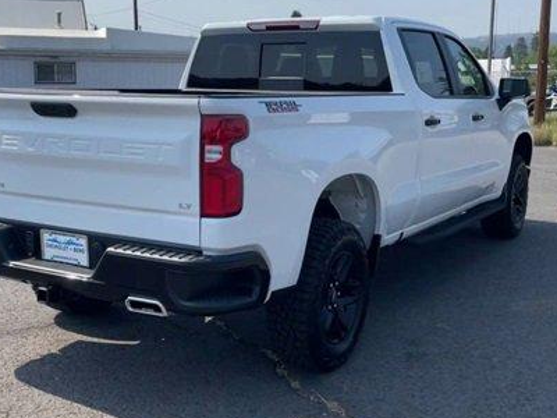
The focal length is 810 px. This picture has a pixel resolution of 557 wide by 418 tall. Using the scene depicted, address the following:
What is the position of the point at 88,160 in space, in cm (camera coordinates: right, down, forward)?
(-95, -24, 398)

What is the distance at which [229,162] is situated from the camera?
365 centimetres

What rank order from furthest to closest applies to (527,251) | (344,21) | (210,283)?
1. (527,251)
2. (344,21)
3. (210,283)

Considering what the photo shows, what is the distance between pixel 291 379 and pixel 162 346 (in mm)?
900

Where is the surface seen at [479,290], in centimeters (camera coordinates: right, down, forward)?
(154, 62, 630)

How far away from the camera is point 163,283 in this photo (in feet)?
12.2

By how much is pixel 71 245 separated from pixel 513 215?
5108mm

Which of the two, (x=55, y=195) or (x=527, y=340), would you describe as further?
(x=527, y=340)

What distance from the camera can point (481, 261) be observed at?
23.6 feet

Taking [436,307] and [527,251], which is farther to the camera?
[527,251]

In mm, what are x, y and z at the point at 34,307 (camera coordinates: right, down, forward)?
(-1702, 685, 5556)

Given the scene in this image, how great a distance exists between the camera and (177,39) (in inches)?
1455

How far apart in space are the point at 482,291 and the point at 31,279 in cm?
356

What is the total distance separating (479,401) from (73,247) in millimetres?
2227

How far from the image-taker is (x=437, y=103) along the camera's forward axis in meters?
5.84

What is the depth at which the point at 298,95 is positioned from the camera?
431cm

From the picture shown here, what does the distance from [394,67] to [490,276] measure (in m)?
2.16

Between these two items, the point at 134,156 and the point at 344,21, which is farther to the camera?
the point at 344,21

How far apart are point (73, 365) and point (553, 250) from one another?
4886 mm

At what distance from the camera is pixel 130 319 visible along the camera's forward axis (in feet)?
17.6

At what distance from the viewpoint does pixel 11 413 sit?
3.93 m

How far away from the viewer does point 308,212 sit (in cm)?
420

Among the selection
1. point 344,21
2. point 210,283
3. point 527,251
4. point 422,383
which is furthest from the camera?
point 527,251
